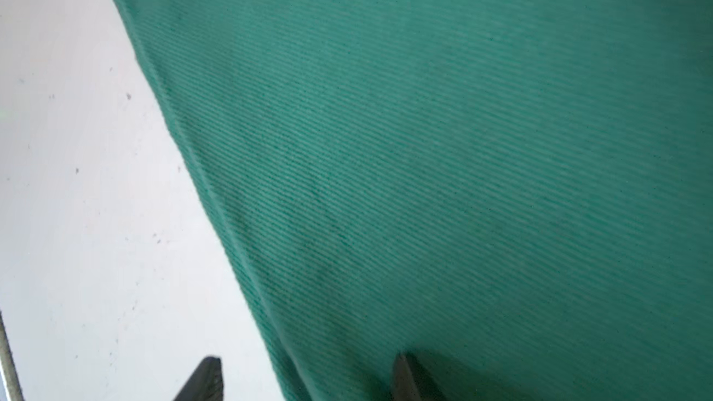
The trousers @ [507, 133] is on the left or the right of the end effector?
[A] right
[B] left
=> A
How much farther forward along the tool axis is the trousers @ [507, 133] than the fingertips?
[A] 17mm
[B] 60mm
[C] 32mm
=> A
